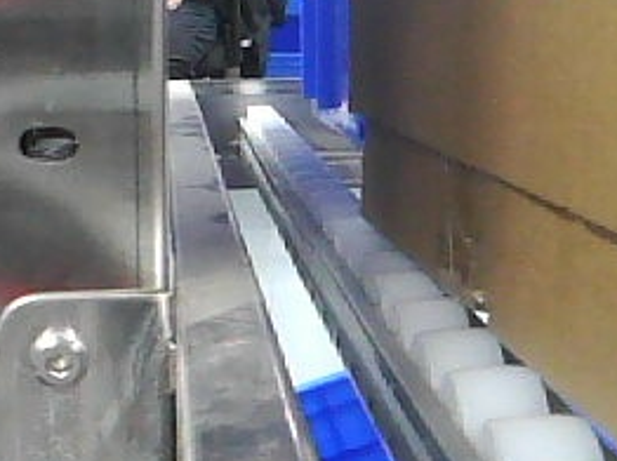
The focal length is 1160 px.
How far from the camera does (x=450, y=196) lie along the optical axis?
0.410 metres

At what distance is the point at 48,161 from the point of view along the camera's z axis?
0.244 metres

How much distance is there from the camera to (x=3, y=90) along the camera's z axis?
0.779 ft

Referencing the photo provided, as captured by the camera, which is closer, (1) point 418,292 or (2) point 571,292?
(2) point 571,292

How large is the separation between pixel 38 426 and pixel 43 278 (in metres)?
0.036

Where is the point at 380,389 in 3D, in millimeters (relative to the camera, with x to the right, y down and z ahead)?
(22, 50, 379)

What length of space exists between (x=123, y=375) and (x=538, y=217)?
12.8 centimetres

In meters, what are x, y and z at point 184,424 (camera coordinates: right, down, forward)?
(-0.023, 0.037, 0.221)

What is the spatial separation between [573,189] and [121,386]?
123 millimetres

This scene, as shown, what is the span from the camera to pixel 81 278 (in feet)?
0.838

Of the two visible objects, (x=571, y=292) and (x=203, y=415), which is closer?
(x=203, y=415)

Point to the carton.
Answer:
(561, 8)

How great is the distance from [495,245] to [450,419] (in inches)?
2.87

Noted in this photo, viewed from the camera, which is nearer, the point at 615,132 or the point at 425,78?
the point at 615,132

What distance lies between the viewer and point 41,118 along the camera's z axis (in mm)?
241

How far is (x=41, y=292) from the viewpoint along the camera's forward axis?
255 mm

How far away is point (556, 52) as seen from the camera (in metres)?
0.308

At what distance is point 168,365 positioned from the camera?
25.7 centimetres
